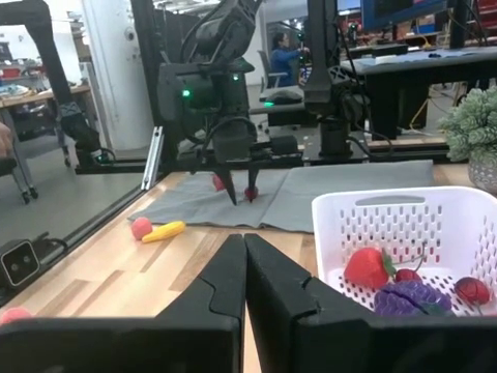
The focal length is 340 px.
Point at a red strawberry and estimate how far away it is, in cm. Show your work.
Location: (366, 273)
Edges: (364, 285), (372, 247)
Size in pixels = √((372 - 364)² + (285 - 247)²) = 39 px
True size ≈ 3.6 cm
Distance from the camera = focal length · true size / size in pixels = 340 · 3.6 / 39 = 31.4 cm
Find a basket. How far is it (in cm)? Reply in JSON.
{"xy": [483, 241], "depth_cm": 28.9}
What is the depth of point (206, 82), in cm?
45.6
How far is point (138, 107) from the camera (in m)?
3.813
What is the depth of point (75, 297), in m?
0.384
